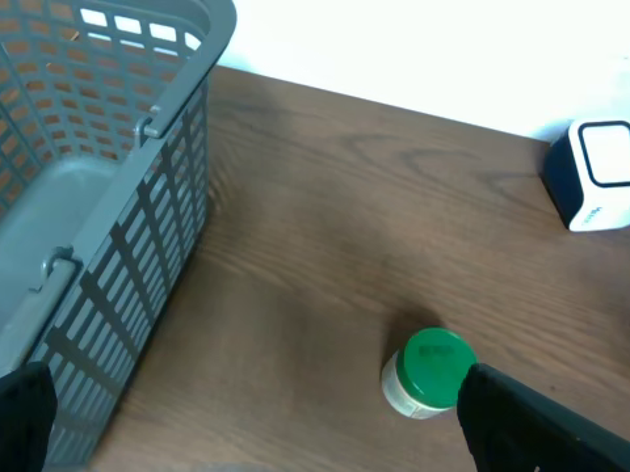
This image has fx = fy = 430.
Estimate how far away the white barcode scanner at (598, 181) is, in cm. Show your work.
Physical span ≈ 13.9 cm
Edge pixels: (577, 121), (615, 227)
Span in the image = √((615 − 577)² + (227 − 121)²) = 113 px
Depth = focal length × physical span ÷ span in the image = 430 × 13.9 ÷ 113 = 52.9 cm
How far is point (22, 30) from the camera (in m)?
0.41
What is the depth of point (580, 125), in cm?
51.2
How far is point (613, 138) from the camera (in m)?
0.51
